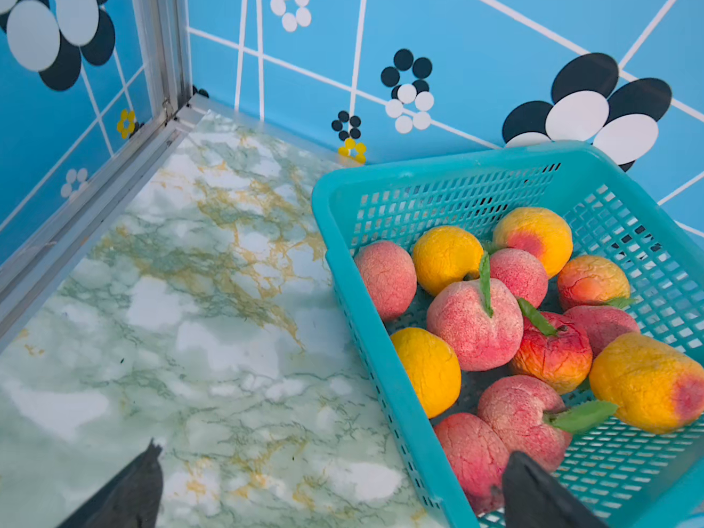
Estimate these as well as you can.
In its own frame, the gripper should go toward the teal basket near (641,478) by 19.2 cm to the right and 11.8 cm down.
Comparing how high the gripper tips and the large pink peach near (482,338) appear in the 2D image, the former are lower.
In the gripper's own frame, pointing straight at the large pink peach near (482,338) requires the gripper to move down.
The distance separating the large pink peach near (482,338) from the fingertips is 21.8 cm.
